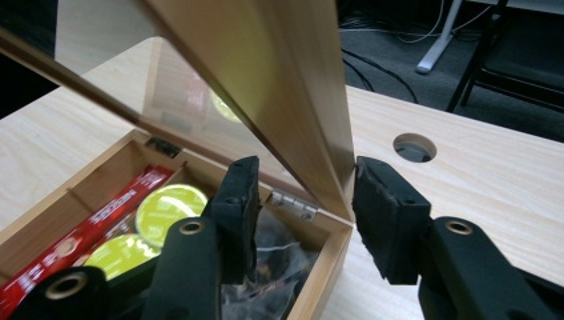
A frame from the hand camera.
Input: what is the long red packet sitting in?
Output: a compartment of the wooden box
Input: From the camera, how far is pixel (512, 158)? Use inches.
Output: 13.0
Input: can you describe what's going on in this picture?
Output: a black two-fingered gripper is reaching toward an open wooden box on a light wood table. the box has divided compartments holding a red packet, round yellow-green lidded items and something in clear plastic. behind the table there are some cables on a dark floor and part of a dark chair.
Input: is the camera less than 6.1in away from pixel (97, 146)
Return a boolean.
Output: false
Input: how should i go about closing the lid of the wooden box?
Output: lower it gently, keeping the gripper fingers clear
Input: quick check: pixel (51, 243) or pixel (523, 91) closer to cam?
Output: pixel (51, 243)
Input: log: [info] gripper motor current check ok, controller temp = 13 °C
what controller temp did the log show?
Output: 13 °C
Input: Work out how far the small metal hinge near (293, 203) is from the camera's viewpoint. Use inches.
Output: 8.6
